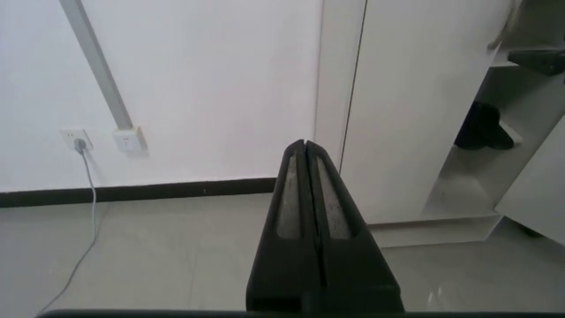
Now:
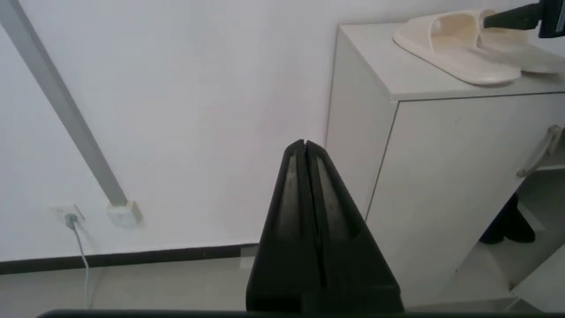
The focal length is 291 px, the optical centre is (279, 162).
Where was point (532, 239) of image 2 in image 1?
[511, 146]
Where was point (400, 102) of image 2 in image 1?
out of view
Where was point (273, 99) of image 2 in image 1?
[268, 15]
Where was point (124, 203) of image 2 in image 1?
[130, 127]
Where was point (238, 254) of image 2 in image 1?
[237, 192]
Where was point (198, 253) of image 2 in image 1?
[199, 188]
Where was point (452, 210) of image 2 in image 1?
[429, 90]
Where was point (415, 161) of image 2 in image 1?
[389, 21]
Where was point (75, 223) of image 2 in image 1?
[84, 150]
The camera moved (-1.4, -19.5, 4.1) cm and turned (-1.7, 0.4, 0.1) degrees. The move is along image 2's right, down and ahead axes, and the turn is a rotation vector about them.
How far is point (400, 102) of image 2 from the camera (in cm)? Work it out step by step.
Same point in image 1: out of view, so can't triangulate
Depth ≈ 27.8 cm
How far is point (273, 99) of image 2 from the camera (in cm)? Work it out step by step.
Same point in image 1: (268, 15)
Lens distortion: small
With the camera's turn undone = (268, 15) rotated by (1.7, -0.4, -0.1) degrees = (266, 4)
Parallax in y = 4 - 99 = -95 px
Pixels from centre = 4 - 162 = -158 px
Depth = (focal length * move down - pixels from centre * move ahead) / parallax = (291 * (-19.5) - (-158) * 4.1) / (-95) = (-5674.5 - (-647.8)) / (-95) = -5026.7 / (-95) = 52.9 cm
